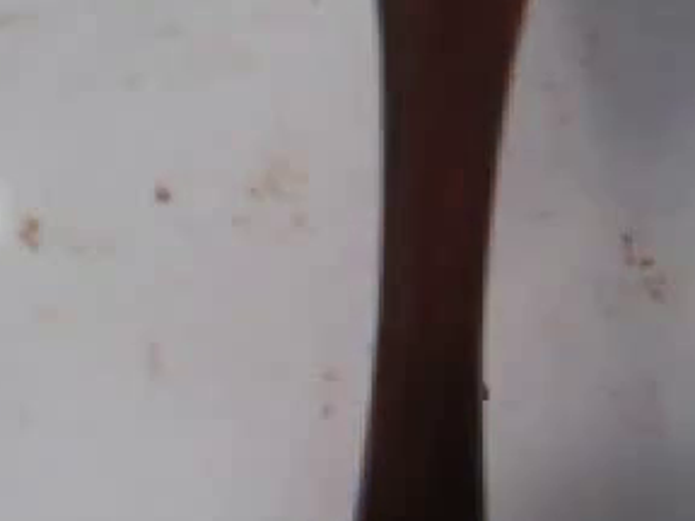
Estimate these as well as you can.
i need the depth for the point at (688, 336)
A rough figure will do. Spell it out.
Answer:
Six inches.
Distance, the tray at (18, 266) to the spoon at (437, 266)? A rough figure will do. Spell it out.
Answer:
Three inches.
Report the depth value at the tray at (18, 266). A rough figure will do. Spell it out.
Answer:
Six inches.
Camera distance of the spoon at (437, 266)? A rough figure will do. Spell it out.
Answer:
Four inches.
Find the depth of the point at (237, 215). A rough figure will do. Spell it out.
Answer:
Six inches.
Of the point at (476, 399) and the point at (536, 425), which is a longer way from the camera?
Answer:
The point at (536, 425).
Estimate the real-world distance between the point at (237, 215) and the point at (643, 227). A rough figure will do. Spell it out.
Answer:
Two inches.
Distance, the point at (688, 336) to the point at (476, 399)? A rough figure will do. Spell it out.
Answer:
Three inches.
